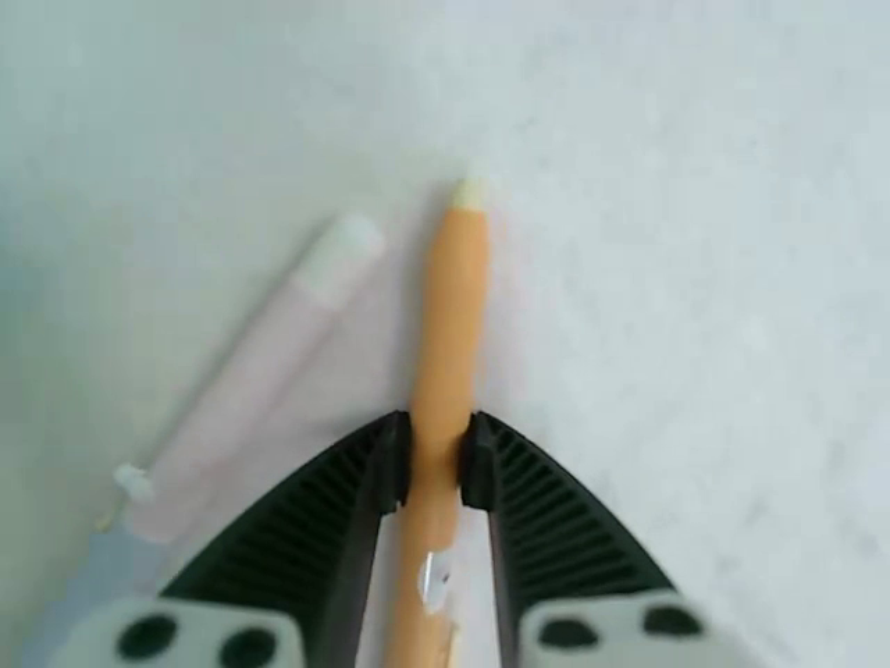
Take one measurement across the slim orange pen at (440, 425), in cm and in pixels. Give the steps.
Physical span ≈ 1.1 cm
Edges: (412, 423), (466, 428)
Span in the image = √((466 - 412)² + (428 - 423)²) = 54 px
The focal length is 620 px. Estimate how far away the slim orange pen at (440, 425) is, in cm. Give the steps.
Distance = focal length × physical span / span in the image = 620 × 1.1 / 54 = 12.6 cm
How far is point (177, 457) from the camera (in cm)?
12.9
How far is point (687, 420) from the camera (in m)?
0.128
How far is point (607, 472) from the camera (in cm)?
13.1
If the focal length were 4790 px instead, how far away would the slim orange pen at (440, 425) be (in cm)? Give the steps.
Distance = focal length × physical span / span in the image = 4790 × 1.1 / 54 = 97.6 cm
